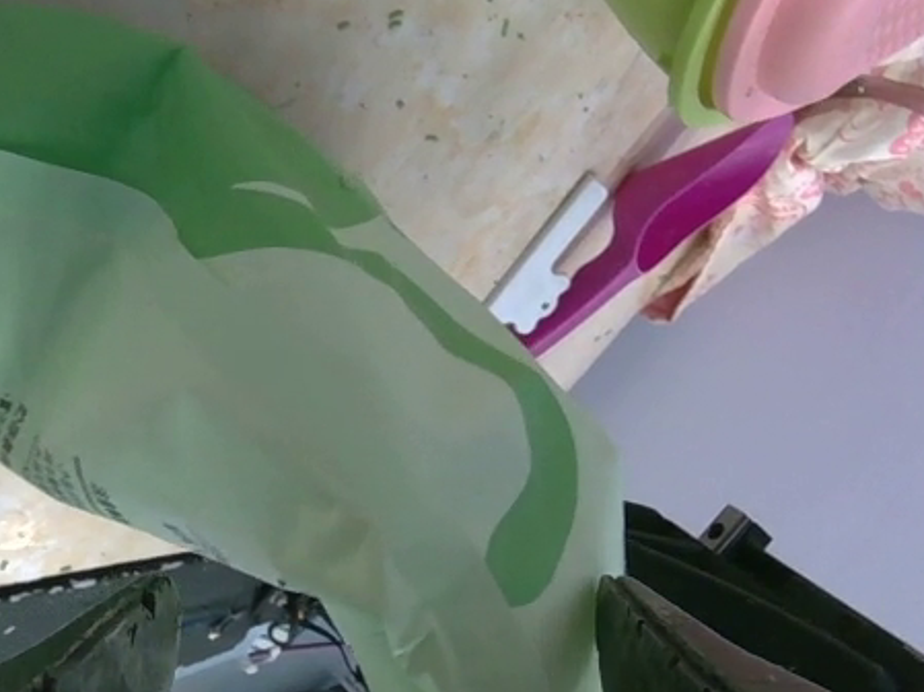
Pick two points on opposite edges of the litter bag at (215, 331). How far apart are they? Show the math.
Actual size ~ 8.1 cm
Endpoints: (57, 497), (357, 183)
Apparent size = sqrt((357 - 57)**2 + (497 - 183)**2) = 434 px
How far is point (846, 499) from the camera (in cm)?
81.6
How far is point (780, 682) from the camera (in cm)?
9.8
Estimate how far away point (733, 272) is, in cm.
85.1
